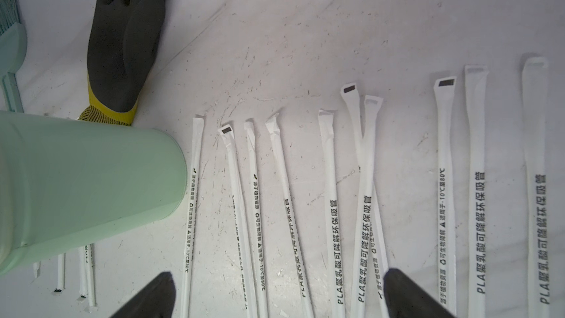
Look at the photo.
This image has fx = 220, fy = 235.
quick check: the mint-green cup at (x=67, y=182) left or right of the tool tip
Left
Still short of the mint-green cup at (x=67, y=182) after the jaws advance 35 mm straight ahead? Return a boolean.
True
